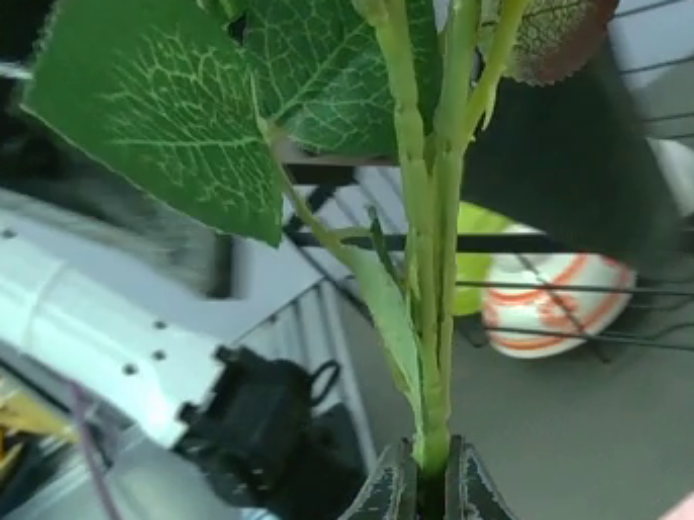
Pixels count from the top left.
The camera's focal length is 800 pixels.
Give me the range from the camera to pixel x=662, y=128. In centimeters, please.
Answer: about 66.0 centimeters
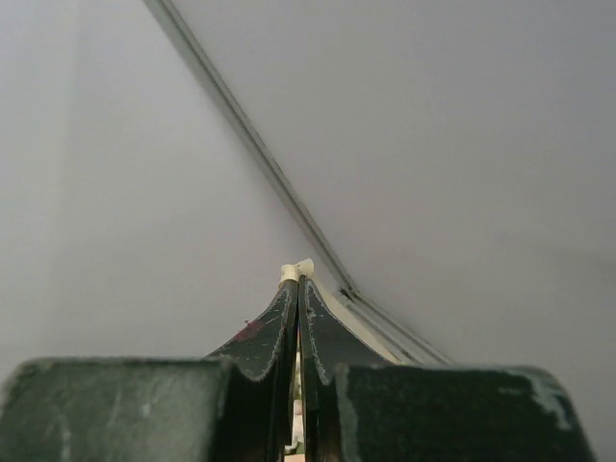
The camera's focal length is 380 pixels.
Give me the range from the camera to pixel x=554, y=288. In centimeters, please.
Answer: about 37.6 centimeters
